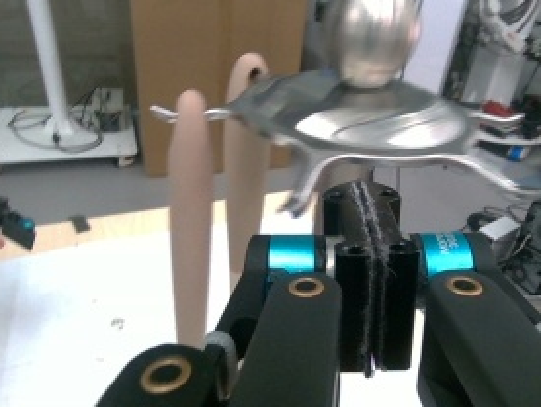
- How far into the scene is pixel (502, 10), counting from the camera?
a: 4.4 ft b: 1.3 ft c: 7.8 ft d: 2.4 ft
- c
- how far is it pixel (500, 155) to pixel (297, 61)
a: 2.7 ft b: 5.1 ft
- b
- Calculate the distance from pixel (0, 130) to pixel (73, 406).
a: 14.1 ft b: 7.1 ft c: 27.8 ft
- b
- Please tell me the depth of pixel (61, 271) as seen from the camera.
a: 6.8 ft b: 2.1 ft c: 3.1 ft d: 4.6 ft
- b
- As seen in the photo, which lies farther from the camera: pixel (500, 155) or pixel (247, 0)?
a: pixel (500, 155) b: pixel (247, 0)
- a
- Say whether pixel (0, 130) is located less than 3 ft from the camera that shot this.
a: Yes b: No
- b
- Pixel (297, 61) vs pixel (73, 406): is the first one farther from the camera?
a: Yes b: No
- a
